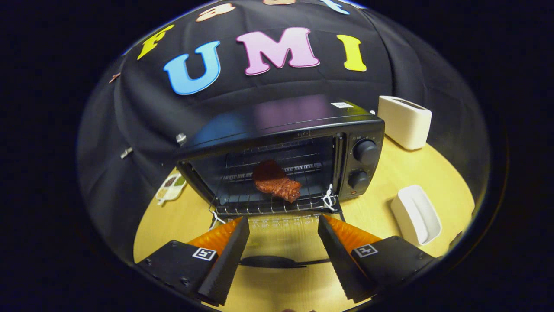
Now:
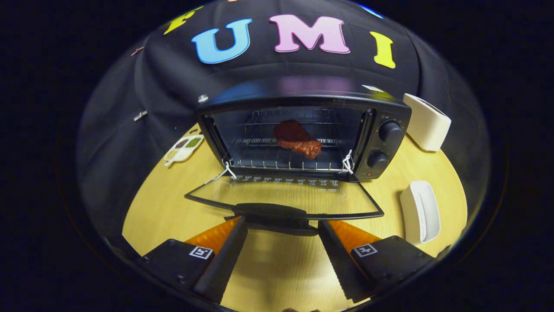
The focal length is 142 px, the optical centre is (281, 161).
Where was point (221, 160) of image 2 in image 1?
[209, 204]
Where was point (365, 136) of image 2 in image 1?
[340, 160]
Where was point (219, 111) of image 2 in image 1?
[195, 156]
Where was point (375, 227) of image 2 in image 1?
hidden
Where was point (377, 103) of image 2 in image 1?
[346, 125]
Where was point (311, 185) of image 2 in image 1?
[298, 213]
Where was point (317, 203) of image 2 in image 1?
[306, 229]
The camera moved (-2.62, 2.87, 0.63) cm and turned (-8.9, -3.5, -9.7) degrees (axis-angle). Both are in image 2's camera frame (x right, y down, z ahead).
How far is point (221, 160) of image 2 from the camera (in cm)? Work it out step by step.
Same point in image 1: (209, 204)
Lens distortion: too large to triangulate
Estimated depth ≈ 27.8 cm
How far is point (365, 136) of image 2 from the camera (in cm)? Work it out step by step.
Same point in image 1: (340, 160)
Lens distortion: too large to triangulate
Estimated depth ≈ 18.7 cm
